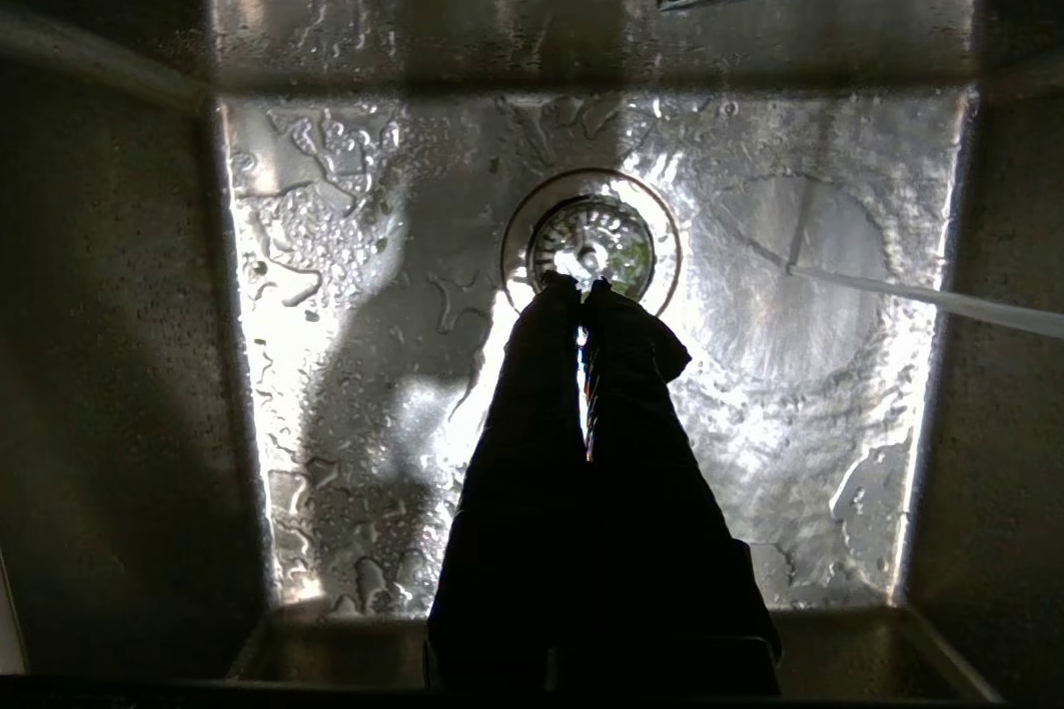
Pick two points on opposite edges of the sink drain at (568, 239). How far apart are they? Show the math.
Physical size ~ 11.6 cm
Opposite edges: (505, 238), (678, 242)
Apparent size = sqrt((678 - 505)**2 + (242 - 238)**2) = 173 px
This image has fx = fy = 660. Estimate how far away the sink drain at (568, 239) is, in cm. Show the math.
Distance from the camera = focal length * physical size / apparent size = 660 * 11.6 / 173 = 44.3 cm
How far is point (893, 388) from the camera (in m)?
0.454
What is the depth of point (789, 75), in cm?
39.8
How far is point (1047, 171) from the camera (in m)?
0.343
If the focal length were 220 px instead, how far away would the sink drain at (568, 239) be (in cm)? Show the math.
Distance from the camera = focal length * physical size / apparent size = 220 * 11.6 / 173 = 14.8 cm
